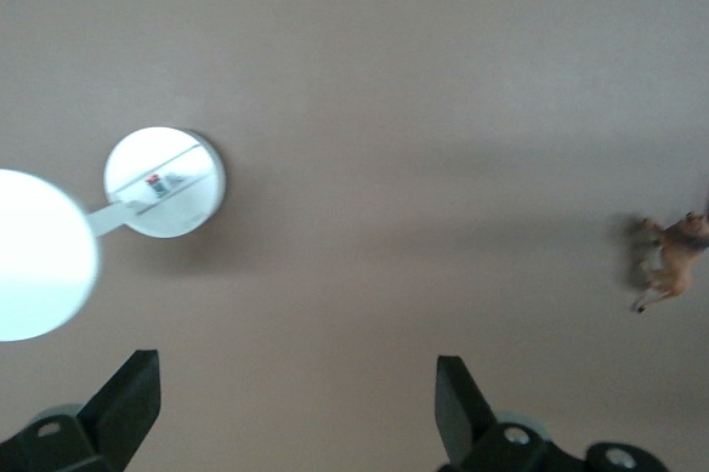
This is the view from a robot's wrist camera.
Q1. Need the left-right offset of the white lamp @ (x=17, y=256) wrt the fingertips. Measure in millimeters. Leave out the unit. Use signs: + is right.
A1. -197

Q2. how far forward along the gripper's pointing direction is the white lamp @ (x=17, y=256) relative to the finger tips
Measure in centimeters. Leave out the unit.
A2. 14.8

